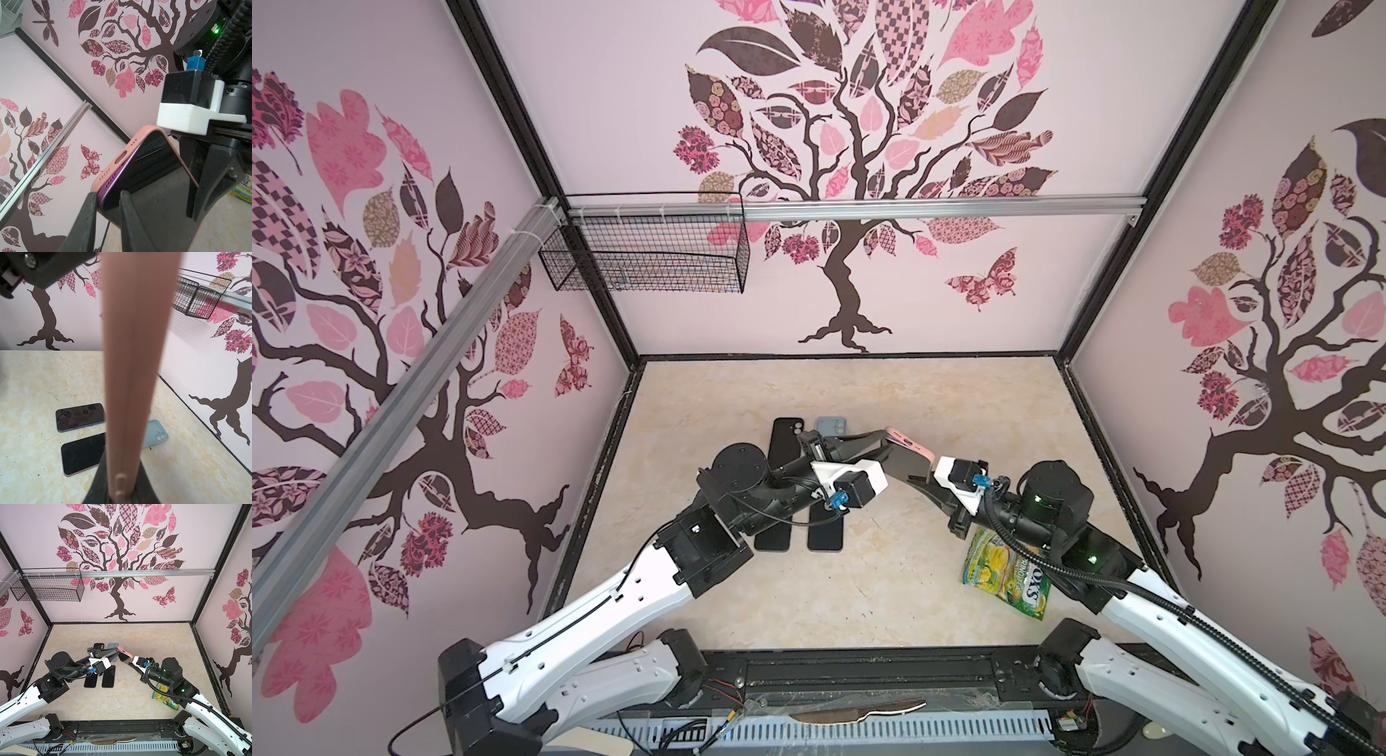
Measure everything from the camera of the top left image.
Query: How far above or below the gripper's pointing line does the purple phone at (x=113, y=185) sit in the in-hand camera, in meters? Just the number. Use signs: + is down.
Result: -0.012
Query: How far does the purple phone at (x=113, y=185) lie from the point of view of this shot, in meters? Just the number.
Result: 0.091
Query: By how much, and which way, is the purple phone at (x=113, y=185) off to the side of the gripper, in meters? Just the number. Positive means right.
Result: 0.005
